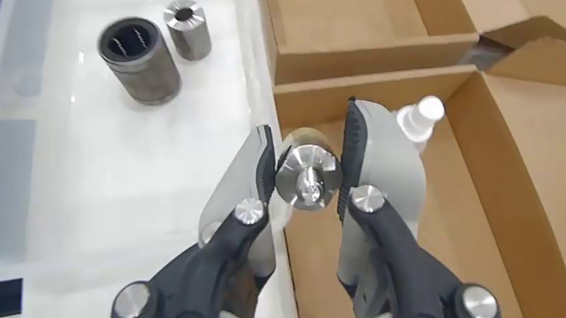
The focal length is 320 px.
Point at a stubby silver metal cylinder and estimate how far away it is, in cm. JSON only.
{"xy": [145, 58], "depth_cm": 25.9}
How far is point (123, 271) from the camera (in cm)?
25.9
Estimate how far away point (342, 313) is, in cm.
26.4
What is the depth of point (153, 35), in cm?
26.8
